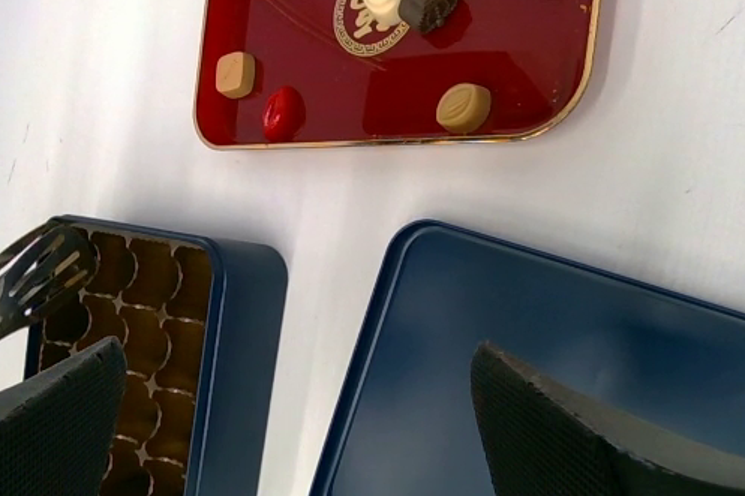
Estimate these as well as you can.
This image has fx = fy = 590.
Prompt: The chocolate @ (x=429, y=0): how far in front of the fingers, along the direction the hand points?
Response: 0.203 meters

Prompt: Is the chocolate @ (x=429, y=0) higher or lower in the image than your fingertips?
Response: higher

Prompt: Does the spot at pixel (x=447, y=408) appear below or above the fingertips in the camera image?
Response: below

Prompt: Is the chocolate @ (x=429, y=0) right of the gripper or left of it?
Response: right

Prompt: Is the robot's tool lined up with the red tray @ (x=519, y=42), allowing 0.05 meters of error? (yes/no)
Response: no

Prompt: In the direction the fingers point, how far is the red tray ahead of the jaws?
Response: 0.182 meters

